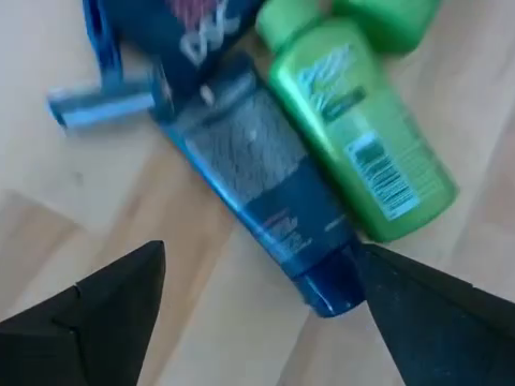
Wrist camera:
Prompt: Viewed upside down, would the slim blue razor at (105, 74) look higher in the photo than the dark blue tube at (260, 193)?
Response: no

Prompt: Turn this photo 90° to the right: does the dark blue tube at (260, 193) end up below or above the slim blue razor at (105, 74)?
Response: below

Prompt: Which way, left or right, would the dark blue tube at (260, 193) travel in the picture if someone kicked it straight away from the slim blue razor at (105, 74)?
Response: right

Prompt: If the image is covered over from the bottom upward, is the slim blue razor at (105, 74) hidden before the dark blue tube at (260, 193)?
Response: no

